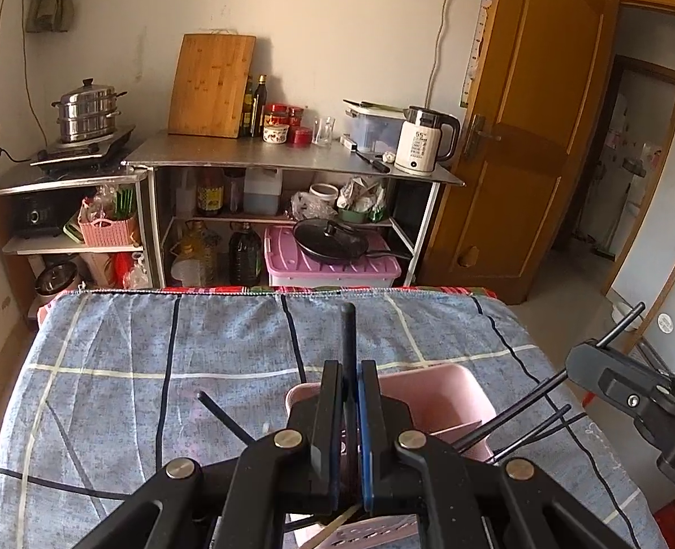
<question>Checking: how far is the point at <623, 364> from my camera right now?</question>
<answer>11 cm.</answer>
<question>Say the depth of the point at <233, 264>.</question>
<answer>About 160 cm from the camera.</answer>
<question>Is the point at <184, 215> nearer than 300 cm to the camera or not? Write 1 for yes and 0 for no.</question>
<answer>1</answer>
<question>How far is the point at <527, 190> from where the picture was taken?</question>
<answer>About 145 cm.</answer>
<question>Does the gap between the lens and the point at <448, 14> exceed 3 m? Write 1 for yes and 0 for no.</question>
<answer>0</answer>
